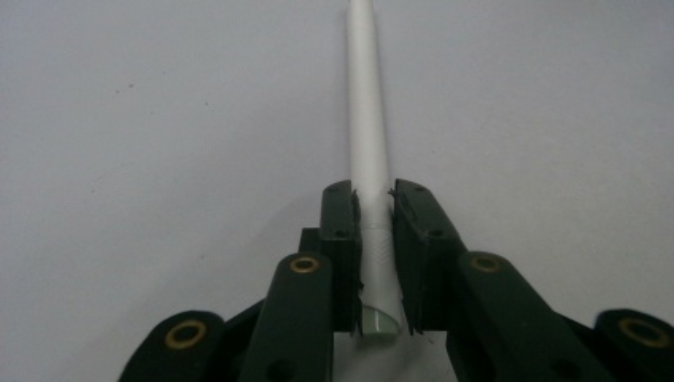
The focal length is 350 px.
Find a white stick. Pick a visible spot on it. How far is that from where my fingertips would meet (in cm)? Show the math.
Where the fingertips would meet: at (366, 214), depth ≈ 11.4 cm
White stick: at (380, 296), depth ≈ 8.1 cm
Ahead = object depth - fingertip depth = 8.1 - 11.4 = -3.3 cm
Right of the fingertips ≈ 0.1 cm
Down from the fingertips ≈ 1.7 cm
Total distance = √(ahead² + right² + down²) = √((-3.3)² + 0.1² + 1.7²) = 3.7 cm
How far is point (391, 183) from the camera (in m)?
0.103
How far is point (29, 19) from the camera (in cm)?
17.9
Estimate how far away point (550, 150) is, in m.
0.125
